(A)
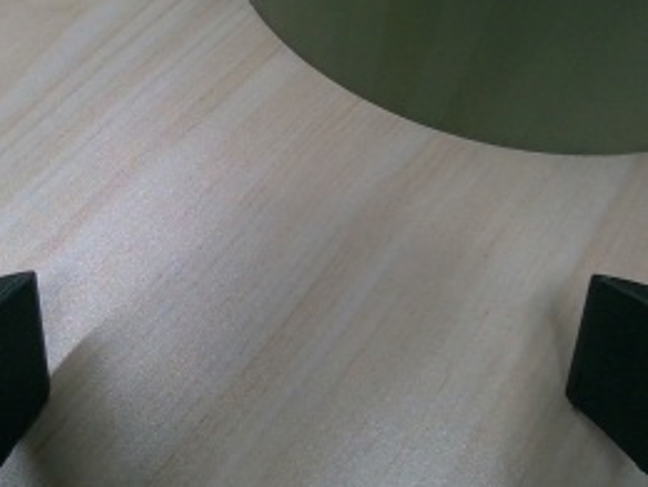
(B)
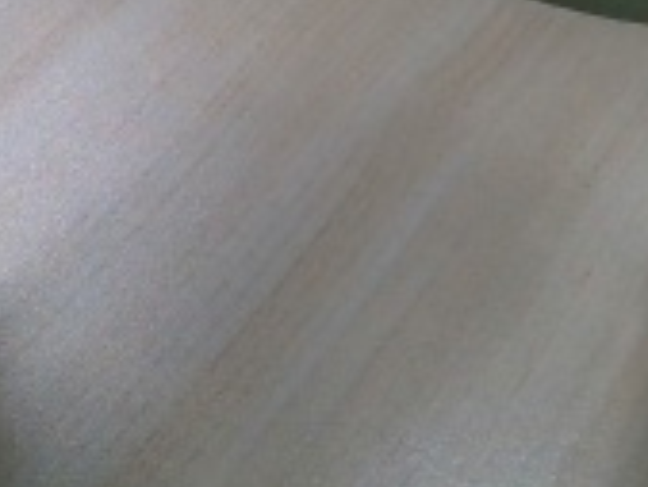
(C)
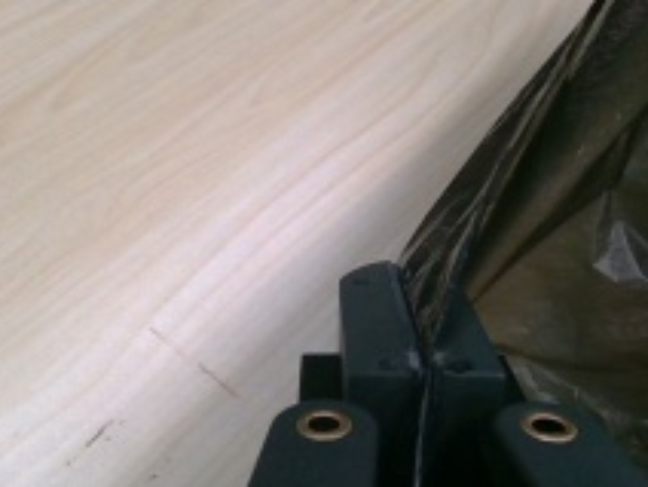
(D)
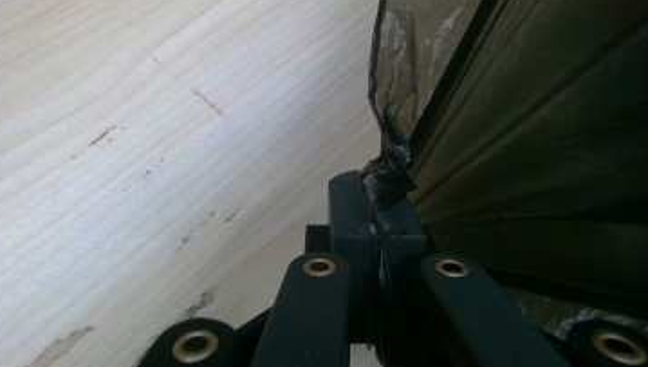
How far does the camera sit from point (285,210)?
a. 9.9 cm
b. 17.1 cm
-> b. 17.1 cm
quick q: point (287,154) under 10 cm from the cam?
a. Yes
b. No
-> b. No
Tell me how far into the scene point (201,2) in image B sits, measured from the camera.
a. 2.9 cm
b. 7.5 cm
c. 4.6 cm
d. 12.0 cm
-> d. 12.0 cm
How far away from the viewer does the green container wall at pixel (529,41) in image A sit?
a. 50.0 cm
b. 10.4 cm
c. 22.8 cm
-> b. 10.4 cm
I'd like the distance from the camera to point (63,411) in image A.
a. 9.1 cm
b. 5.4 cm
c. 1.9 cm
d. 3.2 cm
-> a. 9.1 cm
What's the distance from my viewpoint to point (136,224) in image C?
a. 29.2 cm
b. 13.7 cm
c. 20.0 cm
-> a. 29.2 cm
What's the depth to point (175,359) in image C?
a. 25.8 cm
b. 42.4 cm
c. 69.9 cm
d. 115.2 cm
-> a. 25.8 cm
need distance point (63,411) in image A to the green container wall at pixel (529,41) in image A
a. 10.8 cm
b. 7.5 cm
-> a. 10.8 cm
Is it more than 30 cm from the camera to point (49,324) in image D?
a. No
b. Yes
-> a. No
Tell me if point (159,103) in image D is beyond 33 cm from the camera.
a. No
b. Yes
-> a. No
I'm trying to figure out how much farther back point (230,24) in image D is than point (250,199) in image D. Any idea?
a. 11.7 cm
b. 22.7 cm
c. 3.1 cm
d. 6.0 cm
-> c. 3.1 cm
